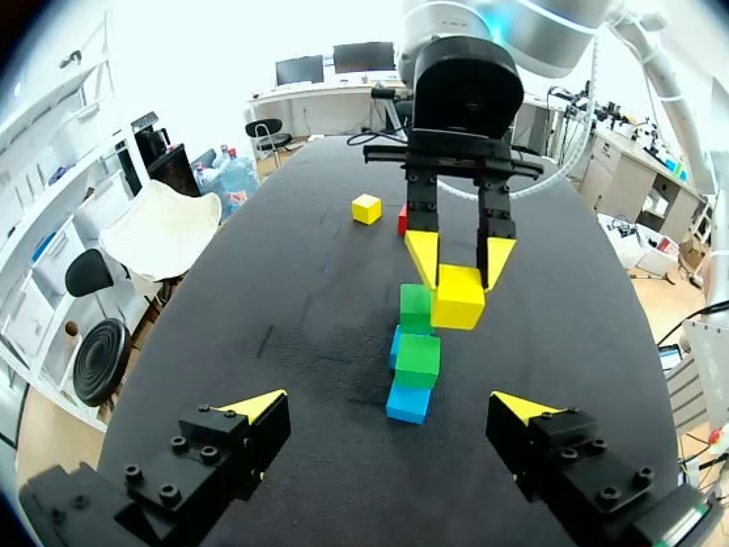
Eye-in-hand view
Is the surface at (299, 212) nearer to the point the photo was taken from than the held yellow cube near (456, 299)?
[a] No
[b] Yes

a

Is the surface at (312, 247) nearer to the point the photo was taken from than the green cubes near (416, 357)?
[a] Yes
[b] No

b

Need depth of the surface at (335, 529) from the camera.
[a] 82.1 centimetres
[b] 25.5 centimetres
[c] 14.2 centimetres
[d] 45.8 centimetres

c

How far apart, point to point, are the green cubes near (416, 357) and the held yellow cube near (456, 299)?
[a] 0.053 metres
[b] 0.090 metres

a

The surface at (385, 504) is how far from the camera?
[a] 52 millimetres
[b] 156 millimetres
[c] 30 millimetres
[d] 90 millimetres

b

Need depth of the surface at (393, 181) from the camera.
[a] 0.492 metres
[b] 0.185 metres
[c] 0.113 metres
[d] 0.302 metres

a

